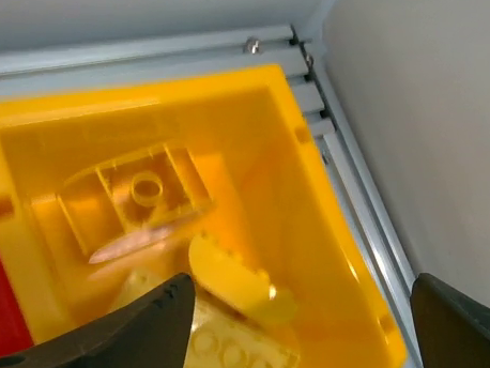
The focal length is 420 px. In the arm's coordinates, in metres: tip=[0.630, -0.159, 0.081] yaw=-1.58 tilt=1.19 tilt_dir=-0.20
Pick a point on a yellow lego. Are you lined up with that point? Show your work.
Yellow lego: at (246, 289)
Spot straight below the gripper: (251, 300)
Offset right in the image ~ -0.003 m
Offset up in the image ~ 0.005 m
Image right, in the arm's axes = (cos(yaw), sin(yaw)) = (cos(-1.58), sin(-1.58)) = (-0.009, -1.000)
Image up, in the arm's axes = (-sin(yaw), cos(yaw)) = (1.000, -0.009)
Move = offset right * image right + offset up * image up = -0.003 * (-0.009, -1.000) + 0.005 * (1.000, -0.009) = (0.005, 0.003) m
Target = tip + move = (0.630, -0.159) + (0.005, 0.003) = (0.635, -0.156) m
Length of the move = sqrt(0.005**2 + 0.003**2) = 0.006 m
Lined up (within 0.02 m)? 0.006 < 0.02, so yes
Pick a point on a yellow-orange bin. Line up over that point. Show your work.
Yellow-orange bin: at (273, 212)
Spot straight below the gripper: (251, 300)
Offset right in the image ~ 0.009 m
Offset up in the image ~ 0.044 m
Image right, in the arm's axes = (cos(yaw), sin(yaw)) = (cos(-1.58), sin(-1.58)) = (-0.009, -1.000)
Image up, in the arm's axes = (-sin(yaw), cos(yaw)) = (1.000, -0.009)
Move = offset right * image right + offset up * image up = 0.009 * (-0.009, -1.000) + 0.044 * (1.000, -0.009) = (0.044, -0.009) m
Target = tip + move = (0.630, -0.159) + (0.044, -0.009) = (0.674, -0.168) m
Length of the move = sqrt(0.044**2 + (-0.009)**2) = 0.045 m
Lined up to begin with (within 0.02 m)? 0.045 >= 0.02, so no
